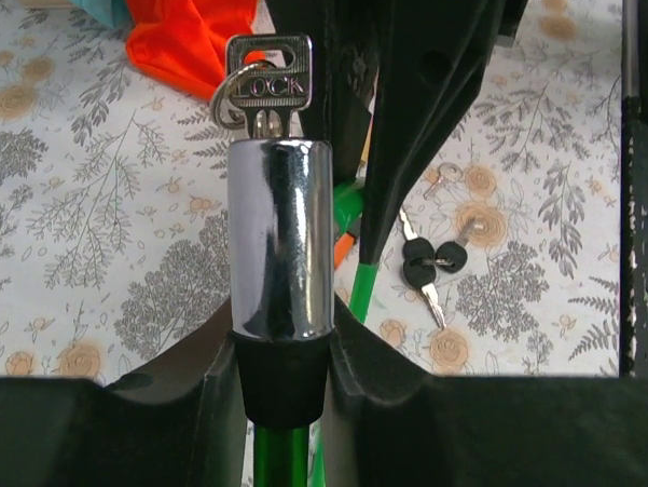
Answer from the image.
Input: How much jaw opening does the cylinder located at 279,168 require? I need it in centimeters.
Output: Around 2.0 centimeters.
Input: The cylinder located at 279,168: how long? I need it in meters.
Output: Around 0.038 meters.
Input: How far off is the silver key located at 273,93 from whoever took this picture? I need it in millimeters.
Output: Around 94 millimeters.
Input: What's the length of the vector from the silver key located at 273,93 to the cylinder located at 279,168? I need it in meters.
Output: Around 0.019 meters.
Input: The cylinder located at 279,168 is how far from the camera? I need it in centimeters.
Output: Around 8.5 centimeters.
